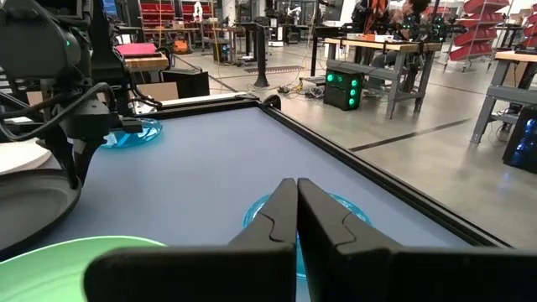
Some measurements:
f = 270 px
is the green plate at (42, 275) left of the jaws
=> yes
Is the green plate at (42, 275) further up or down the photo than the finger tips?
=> down
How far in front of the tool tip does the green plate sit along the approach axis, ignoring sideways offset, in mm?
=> 107
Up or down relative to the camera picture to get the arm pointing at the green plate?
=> down
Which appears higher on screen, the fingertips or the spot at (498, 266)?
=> the fingertips
